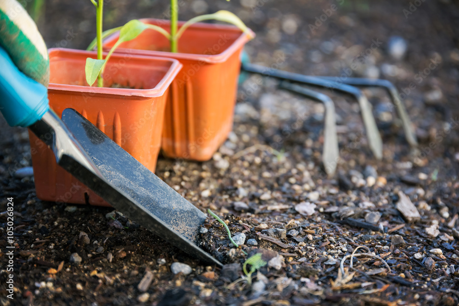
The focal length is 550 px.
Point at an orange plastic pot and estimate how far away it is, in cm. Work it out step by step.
Location: (105, 113)
Endpoints: (37, 196), (152, 58)
Size in pixels = sqrt((152 - 37)^2 + (196 - 58)^2) = 180 px
Actual size ≈ 11.1 cm
Depth = focal length * actual size / size in pixels = 550 * 11.1 / 180 = 33.9 cm
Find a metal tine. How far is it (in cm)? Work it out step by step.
Location: (331, 86)
Endpoints: (243, 63), (382, 140)
Size in pixels = sqrt((382 - 243)^2 + (140 - 63)^2) = 159 px
Actual size ≈ 13.3 cm
Depth = focal length * actual size / size in pixels = 550 * 13.3 / 159 = 46.0 cm
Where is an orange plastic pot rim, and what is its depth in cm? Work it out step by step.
Location: (192, 56)
Endpoints: (103, 40), (249, 40)
Size in pixels = 249 - 103 = 146 px
Actual size ≈ 10.2 cm
Depth = focal length * actual size / size in pixels = 550 * 10.2 / 146 = 38.4 cm
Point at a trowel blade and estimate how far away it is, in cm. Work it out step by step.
Location: (136, 188)
Endpoints: (62, 119), (220, 264)
Size in pixels = sqrt((220 - 62)^2 + (264 - 119)^2) = 214 px
Actual size ≈ 12.7 cm
Depth = focal length * actual size / size in pixels = 550 * 12.7 / 214 = 32.6 cm
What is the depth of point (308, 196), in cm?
39.6
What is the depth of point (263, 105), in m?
0.525
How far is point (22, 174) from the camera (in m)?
0.390
